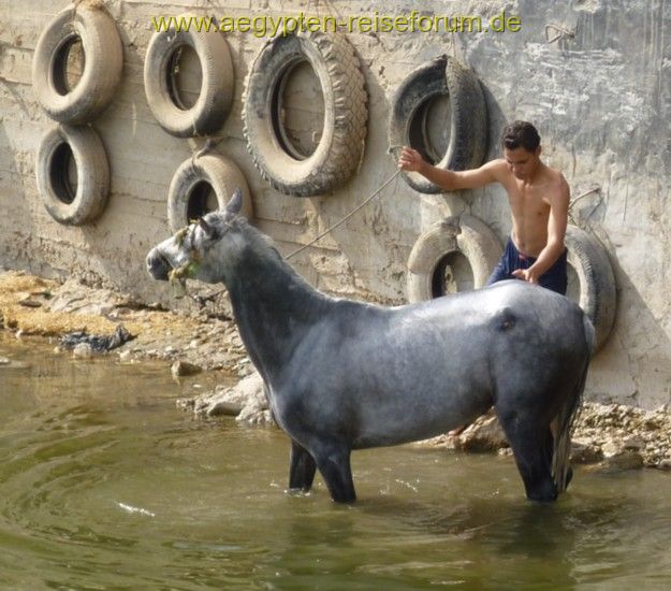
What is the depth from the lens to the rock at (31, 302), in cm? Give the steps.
Edge pixels: (18, 301), (41, 305)
Real size across the line of sight ≈ 19.7 cm
Size in the image = √((41 − 18)² + (305 − 301)²) = 23 px
Focal length ≈ 1760 px
Distance = focal length × real size / size in the image = 1760 × 19.7 / 23 = 1507.5 cm
